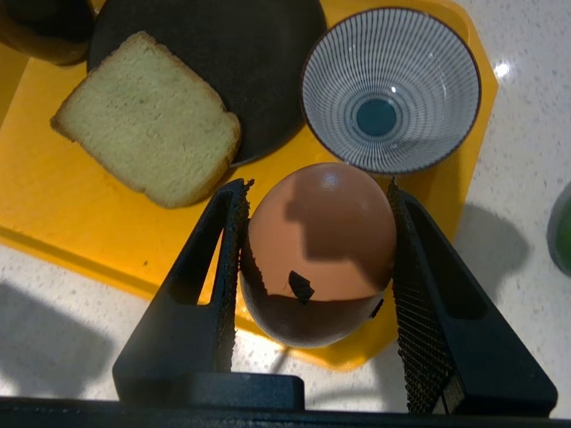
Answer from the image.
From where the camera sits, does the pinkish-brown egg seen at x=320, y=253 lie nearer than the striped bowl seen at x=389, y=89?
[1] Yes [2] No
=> [1] Yes
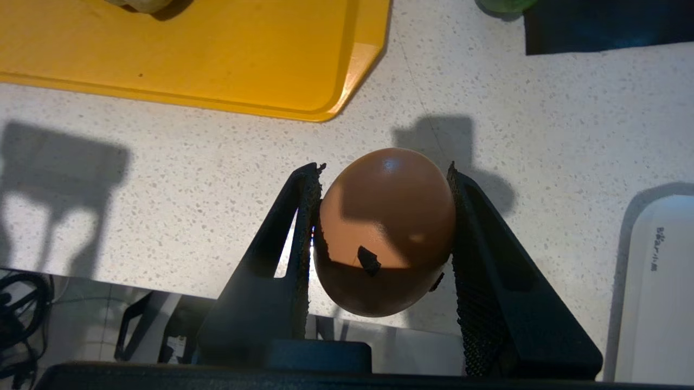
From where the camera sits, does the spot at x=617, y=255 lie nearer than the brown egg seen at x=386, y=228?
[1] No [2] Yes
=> [1] No
